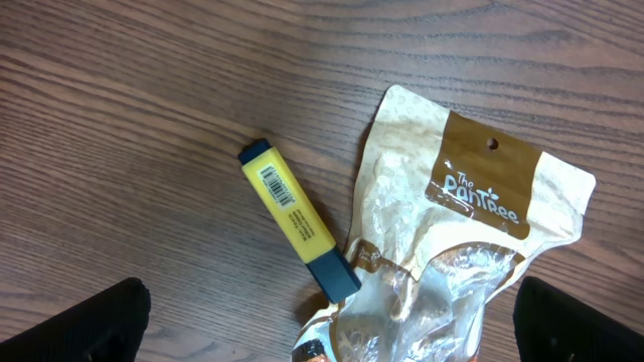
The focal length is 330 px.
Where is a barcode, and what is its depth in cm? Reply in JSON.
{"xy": [276, 186], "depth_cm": 20.4}
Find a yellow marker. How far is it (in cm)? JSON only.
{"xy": [265, 167], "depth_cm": 20.3}
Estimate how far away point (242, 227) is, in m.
0.227
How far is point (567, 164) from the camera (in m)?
0.218
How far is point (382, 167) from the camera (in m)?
0.199
